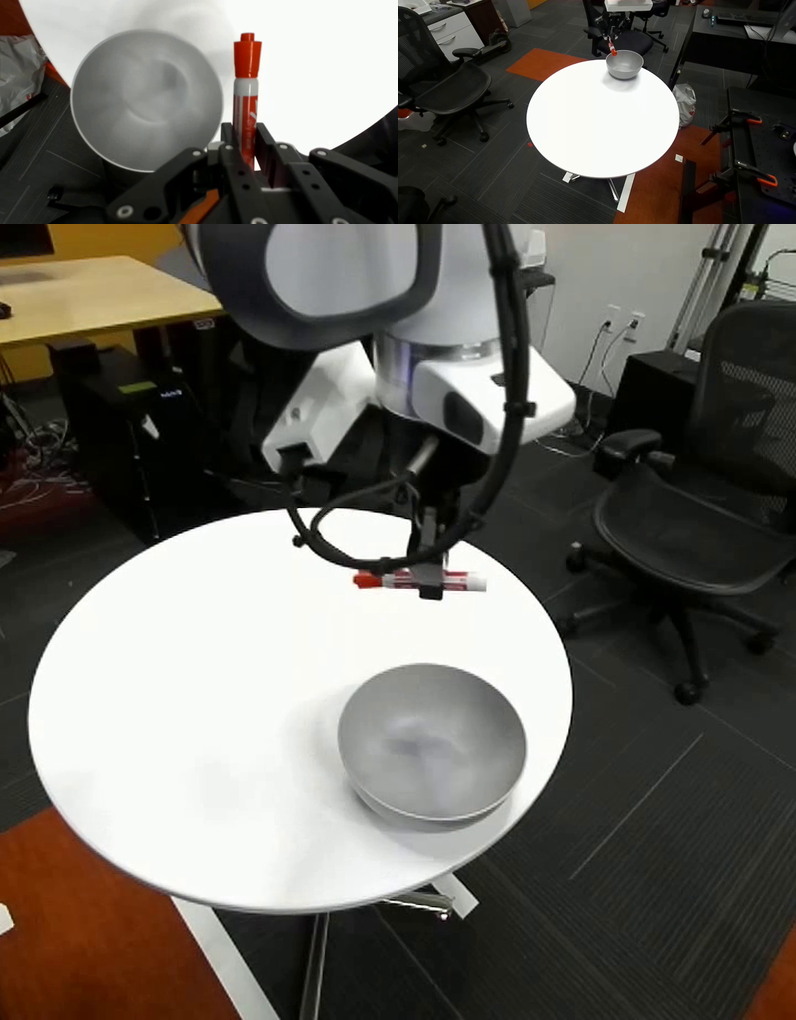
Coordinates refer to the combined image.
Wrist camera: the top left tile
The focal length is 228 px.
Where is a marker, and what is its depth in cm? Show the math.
Location: (246, 60)
Edge pixels: (233, 100), (257, 101)
Size in pixels = √((257 − 233)² + (101 − 100)²) = 24 px
Real size ≈ 1.5 cm
Distance = focal length × real size / size in pixels = 228 × 1.5 / 24 = 14.2 cm
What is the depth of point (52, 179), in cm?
120.9
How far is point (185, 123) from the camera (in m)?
0.328
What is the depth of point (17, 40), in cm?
86.4
